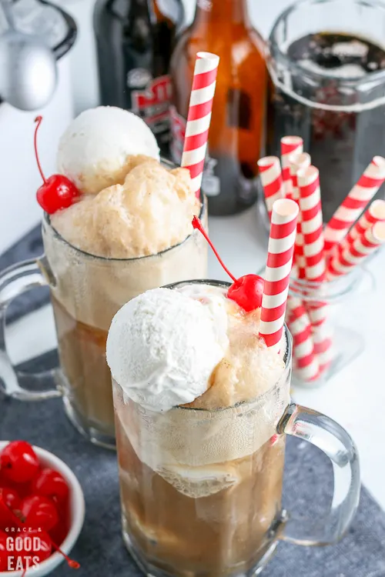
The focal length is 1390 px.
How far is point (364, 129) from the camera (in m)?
0.931
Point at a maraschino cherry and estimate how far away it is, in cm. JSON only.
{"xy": [54, 185], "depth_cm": 77.2}
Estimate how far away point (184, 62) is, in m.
0.964
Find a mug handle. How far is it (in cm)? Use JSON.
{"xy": [342, 475], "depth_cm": 74.3}
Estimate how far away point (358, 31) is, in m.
0.983
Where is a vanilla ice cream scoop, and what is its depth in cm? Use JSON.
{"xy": [165, 348], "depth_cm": 67.1}
